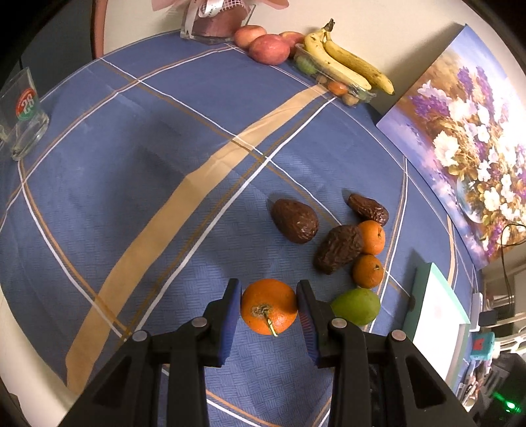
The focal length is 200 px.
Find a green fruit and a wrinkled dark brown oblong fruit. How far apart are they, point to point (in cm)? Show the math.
Green fruit: at (358, 306), depth ≈ 15.6 cm
Wrinkled dark brown oblong fruit: at (295, 218), depth ≈ 16.9 cm
Gap across the image ≈ 9.6 cm
Depth gap = 16.9 - 15.6 = 1.3 cm
Straight-line distance = sqrt(gap across the image^2 + depth gap^2) = sqrt(9.6^2 + 1.3^2) = 9.7 cm
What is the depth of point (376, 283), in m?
0.18
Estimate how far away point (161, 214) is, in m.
0.15
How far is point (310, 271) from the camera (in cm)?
18.4
